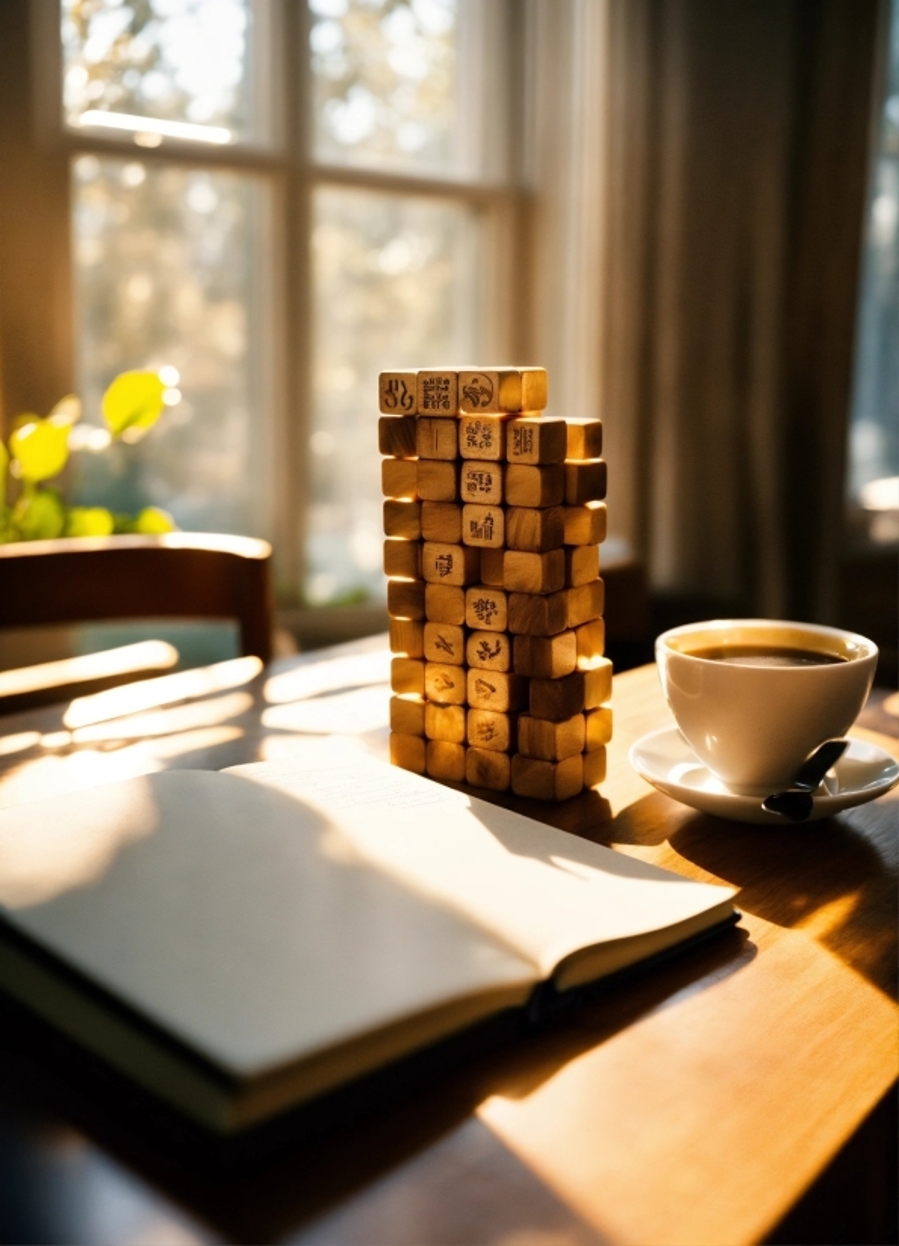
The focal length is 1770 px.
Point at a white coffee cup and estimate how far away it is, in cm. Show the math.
Location: (762, 697)
Edges: (668, 702), (869, 688)
Apparent size = √((869 − 668)² + (702 − 688)²) = 201 px
Actual size ≈ 9.1 cm
Distance from the camera = focal length × actual size ÷ apparent size = 1770 × 9.1 ÷ 201 = 80.1 cm
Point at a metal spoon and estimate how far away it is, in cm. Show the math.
Location: (806, 782)
Edges: (780, 815), (842, 739)
Apparent size = √((842 − 780)² + (815 − 739)²) = 98 px
Actual size ≈ 4.4 cm
Distance from the camera = focal length × actual size ÷ apparent size = 1770 × 4.4 ÷ 98 = 79.5 cm
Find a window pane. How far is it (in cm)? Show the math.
Location: (364, 337)
Edges: (325, 602), (406, 198)
Apparent size = √((406 − 325)² + (602 − 198)²) = 412 px
Actual size ≈ 53.5 cm
Distance from the camera = focal length × actual size ÷ apparent size = 1770 × 53.5 ÷ 412 = 229.8 cm
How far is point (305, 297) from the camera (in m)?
2.14
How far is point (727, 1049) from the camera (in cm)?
62.4
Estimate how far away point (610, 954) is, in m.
0.65
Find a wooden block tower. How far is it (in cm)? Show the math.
Location: (493, 583)
Edges: (472, 371), (518, 794)
Apparent size = √((518 − 472)² + (794 − 371)²) = 425 px
Actual size ≈ 19.8 cm
Distance from the camera = focal length × actual size ÷ apparent size = 1770 × 19.8 ÷ 425 = 82.5 cm
